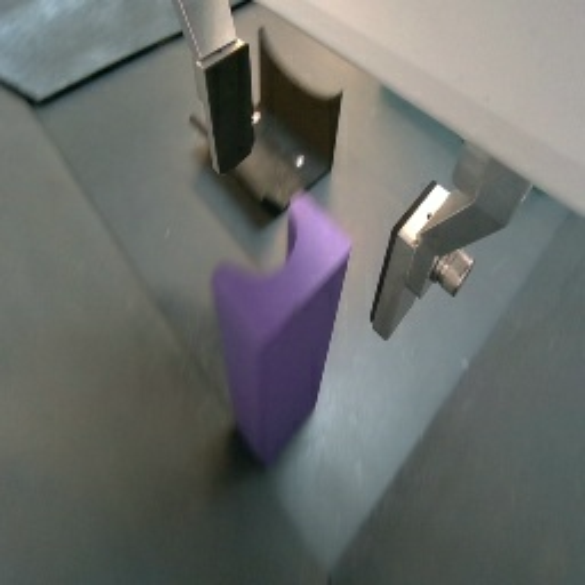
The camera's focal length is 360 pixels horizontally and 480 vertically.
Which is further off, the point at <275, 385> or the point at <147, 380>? the point at <147, 380>
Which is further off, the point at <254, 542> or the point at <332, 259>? the point at <254, 542>
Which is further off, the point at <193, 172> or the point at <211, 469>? the point at <193, 172>
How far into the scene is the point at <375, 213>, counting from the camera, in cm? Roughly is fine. about 38 cm
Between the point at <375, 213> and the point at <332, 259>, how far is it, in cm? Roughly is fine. about 24 cm
